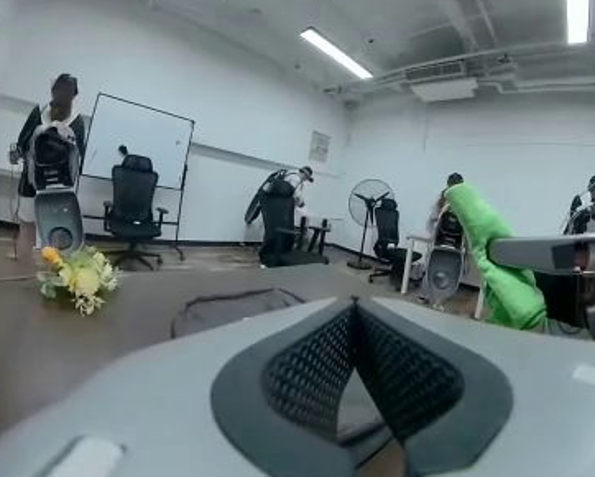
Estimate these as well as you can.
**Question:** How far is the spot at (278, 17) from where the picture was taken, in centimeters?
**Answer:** 242.9 centimeters

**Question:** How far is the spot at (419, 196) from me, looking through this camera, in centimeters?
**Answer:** 352.1 centimeters

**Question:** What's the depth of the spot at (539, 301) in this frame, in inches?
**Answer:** 5.8 inches

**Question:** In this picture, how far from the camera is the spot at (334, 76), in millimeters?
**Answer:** 3619 millimeters

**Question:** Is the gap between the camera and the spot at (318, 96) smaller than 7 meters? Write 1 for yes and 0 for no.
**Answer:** 1

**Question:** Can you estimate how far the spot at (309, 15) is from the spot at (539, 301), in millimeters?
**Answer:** 3575 millimeters

